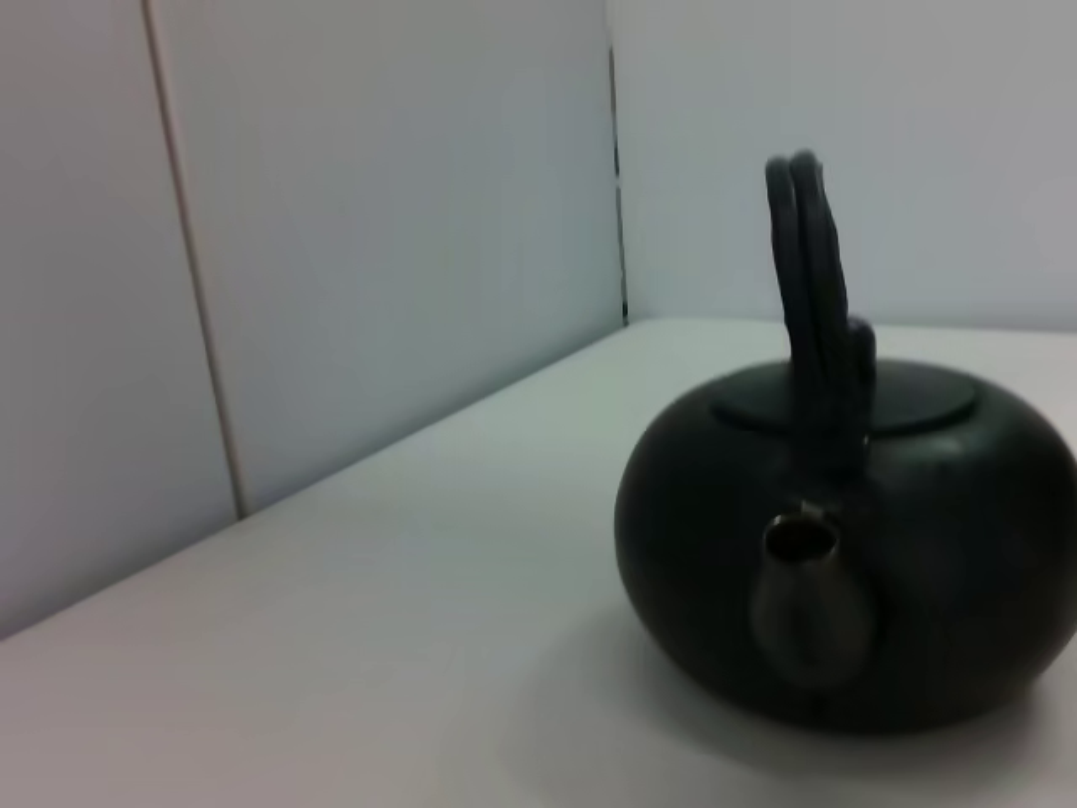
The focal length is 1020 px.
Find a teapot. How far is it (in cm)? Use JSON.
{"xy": [798, 576], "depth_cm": 20.6}
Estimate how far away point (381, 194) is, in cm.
53.7
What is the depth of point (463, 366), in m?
0.617
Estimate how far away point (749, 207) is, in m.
0.724
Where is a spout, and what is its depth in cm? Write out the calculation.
Location: (813, 610)
Opposite edges: (752, 629), (859, 578)
Size in the image = √((859 − 752)² + (629 − 578)²) = 119 px
True size ≈ 2.6 cm
Depth = focal length × true size ÷ size in the image = 1020 × 2.6 ÷ 119 = 22.3 cm
